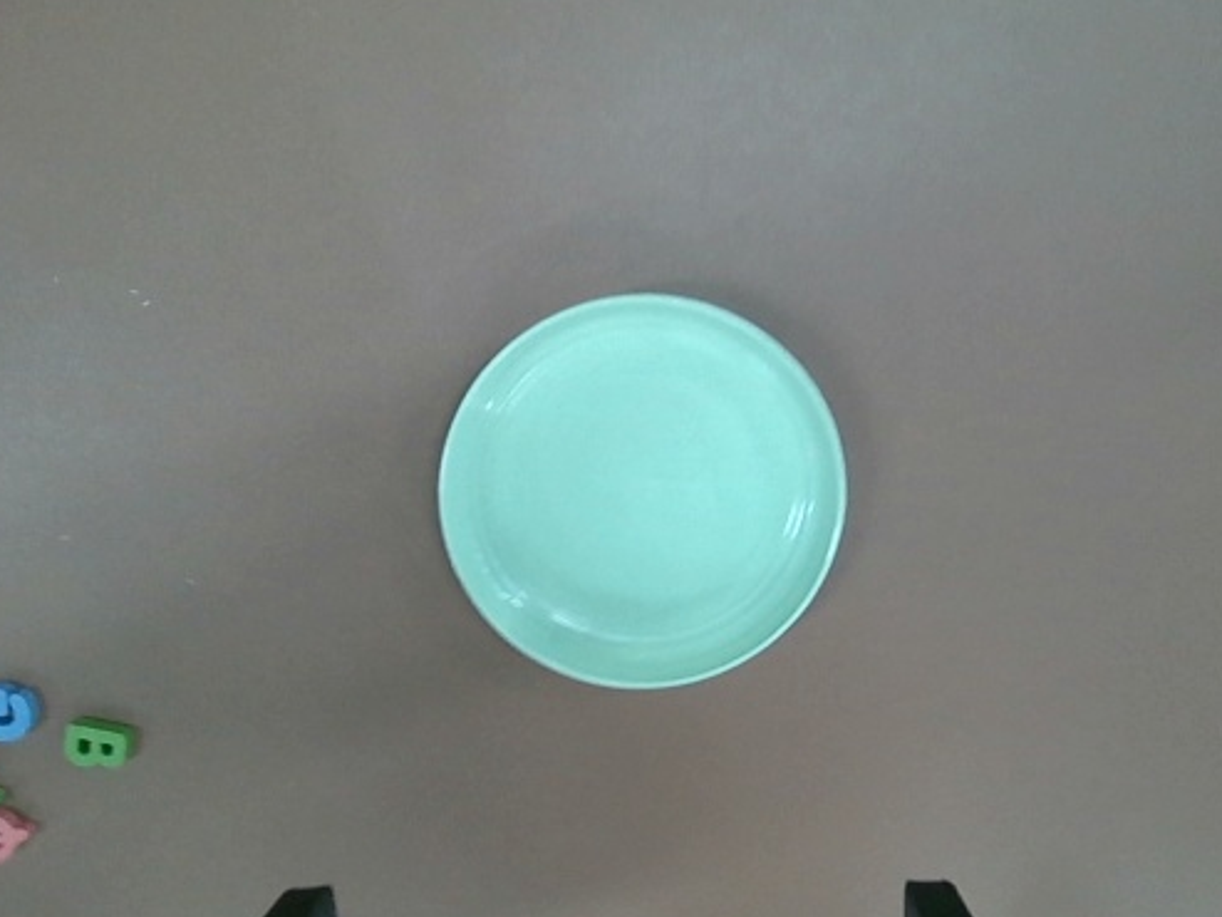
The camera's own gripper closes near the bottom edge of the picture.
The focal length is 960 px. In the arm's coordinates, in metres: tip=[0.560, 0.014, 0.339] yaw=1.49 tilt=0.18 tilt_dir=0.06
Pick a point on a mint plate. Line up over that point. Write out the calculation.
Mint plate: pixel (643, 489)
Where the gripper would land: (639, 477)
Gap right in the picture ≈ 0.001 m
Gap up in the picture ≈ -0.006 m
Picture right, in the arm's axes = (cos(yaw), sin(yaw)) = (cos(1.49), sin(1.49)) = (0.081, 0.997)
Picture up, in the arm's axes = (-sin(yaw), cos(yaw)) = (-0.997, 0.081)
Move = gap right · picture right + gap up · picture up = 0.001 · (0.081, 0.997) + (-0.006) · (-0.997, 0.081) = (0.006, 0.001) m
Goal = tip + move = (0.560, 0.014) + (0.006, 0.001) = (0.566, 0.015) m
Length of the move = √(0.006² + 0.001²) = 0.006 m
Already lined up (within 0.02 m)? 0.006 < 0.02, so yes
